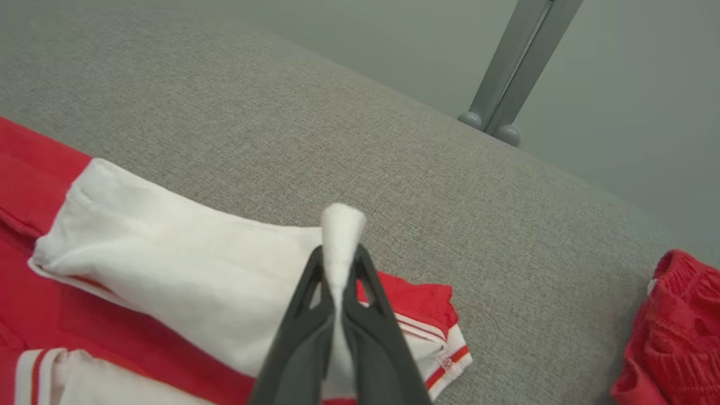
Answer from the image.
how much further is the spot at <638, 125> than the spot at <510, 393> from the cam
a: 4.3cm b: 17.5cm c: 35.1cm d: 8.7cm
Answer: c
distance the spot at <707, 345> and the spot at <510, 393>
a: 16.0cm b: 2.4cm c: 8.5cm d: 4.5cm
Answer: c
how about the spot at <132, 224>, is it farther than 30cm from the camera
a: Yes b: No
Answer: b
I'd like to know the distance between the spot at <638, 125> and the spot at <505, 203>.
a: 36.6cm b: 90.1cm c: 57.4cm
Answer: a
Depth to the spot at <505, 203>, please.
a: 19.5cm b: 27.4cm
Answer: b
